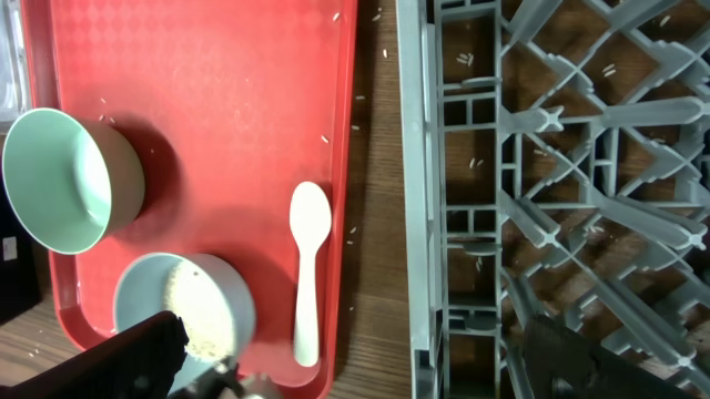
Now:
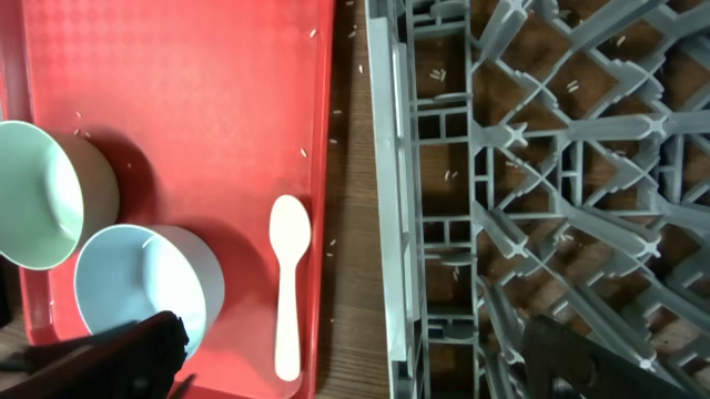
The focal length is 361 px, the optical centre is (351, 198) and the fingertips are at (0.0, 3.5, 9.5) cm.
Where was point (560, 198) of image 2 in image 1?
[592, 188]
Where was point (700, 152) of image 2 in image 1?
out of view
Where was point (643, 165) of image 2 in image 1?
[686, 154]
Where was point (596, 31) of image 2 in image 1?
[637, 11]
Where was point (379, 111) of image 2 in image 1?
[407, 94]
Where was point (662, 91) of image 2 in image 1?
[709, 74]
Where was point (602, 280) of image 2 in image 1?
[634, 275]
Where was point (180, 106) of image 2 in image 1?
[202, 93]
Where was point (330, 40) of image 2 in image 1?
[353, 23]
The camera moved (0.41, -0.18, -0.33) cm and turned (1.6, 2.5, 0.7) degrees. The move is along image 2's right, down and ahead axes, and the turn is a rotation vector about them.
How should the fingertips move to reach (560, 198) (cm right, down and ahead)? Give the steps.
In image 1: (592, 188)
Lens distortion: small
Without the rotation = (592, 188) rotated by (-1.6, -2.5, -0.7) degrees = (570, 195)
Parallax in x = 570 - 560 = 10 px
Pixels from centre = 570 - 351 = 219 px
Depth = (focal length * move right - pixels from centre * move ahead) / parallax = (361 * 0.41 - 219 * (-0.33)) / 10 = (148.01 - (-72.27)) / 10 = 220.28 / 10 = 22.0 cm
Right of the camera ≈ 12.9 cm
Down from the camera ≈ 0.0 cm
From the fingertips = (right, down, depth) - fingertips = (12.9, 0.0, 22.0) - (0.0, 3.5, 9.5) = (12.9, -3.5, 12.5) cm
Would closing now pinch that exact spot? no
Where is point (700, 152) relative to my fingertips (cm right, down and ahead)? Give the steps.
In image 1: out of view, so can't triangulate
Depth ≈ 20.7 cm
Right of the camera ≈ 20.2 cm
Down from the camera ≈ -2.7 cm
From the fingertips = (right, down, depth) - fingertips = (20.2, -2.7, 20.7) - (0.0, 3.5, 9.5) = (20.2, -6.2, 11.2) cm
Would closing now pinch that exact spot? no
